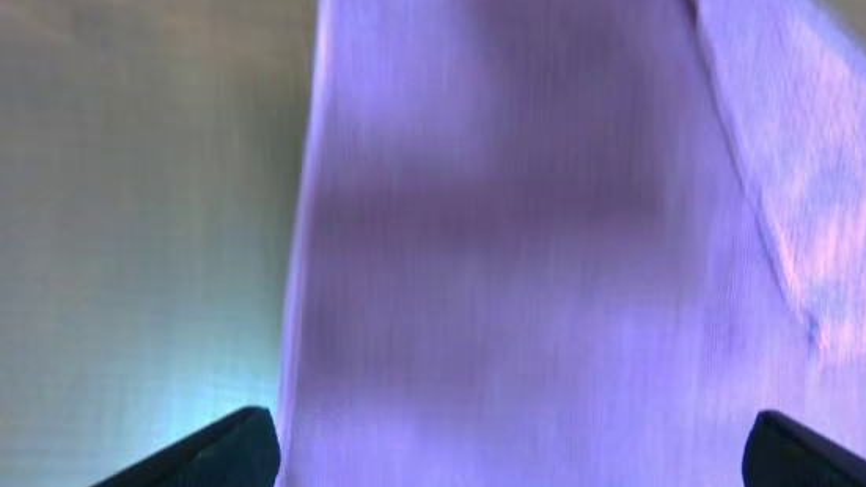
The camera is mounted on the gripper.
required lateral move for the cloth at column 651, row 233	right
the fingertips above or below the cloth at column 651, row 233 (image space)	below
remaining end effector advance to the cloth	9.6 centimetres
